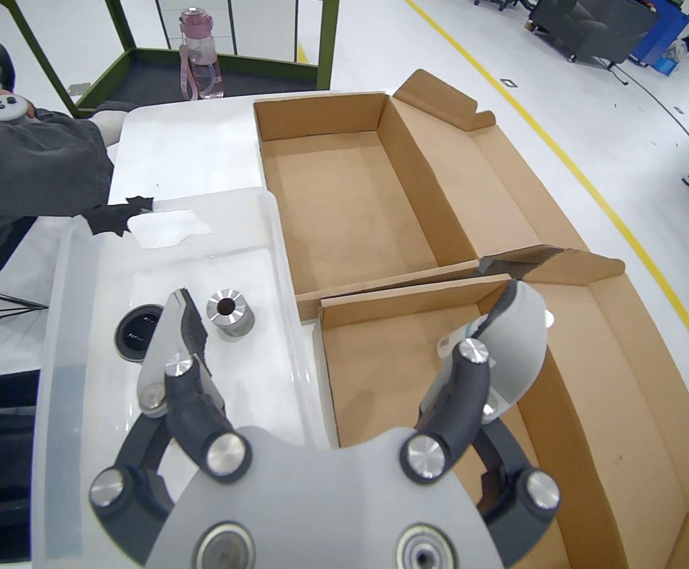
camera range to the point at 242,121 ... 446 mm.
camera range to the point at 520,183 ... 454 mm.
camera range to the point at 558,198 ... 1319 mm.
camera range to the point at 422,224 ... 383 mm.
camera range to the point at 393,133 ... 413 mm.
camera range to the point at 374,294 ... 265 mm.
